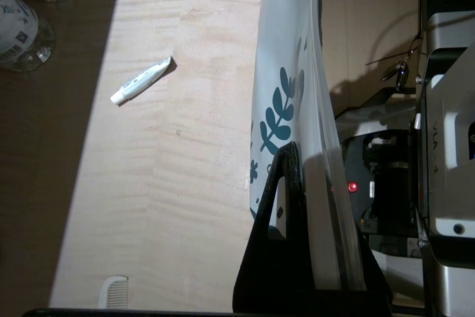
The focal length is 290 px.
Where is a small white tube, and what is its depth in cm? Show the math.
Position in the image: (140, 82)
Edge pixels: (112, 102), (173, 59)
Apparent size = √((173 - 112)² + (102 - 59)²) = 75 px
Actual size ≈ 7.2 cm
Depth = focal length × actual size / apparent size = 290 × 7.2 / 75 = 27.8 cm
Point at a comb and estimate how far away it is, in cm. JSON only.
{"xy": [114, 291], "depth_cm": 24.9}
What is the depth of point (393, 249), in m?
0.711
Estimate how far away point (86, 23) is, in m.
0.313
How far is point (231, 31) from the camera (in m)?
0.291
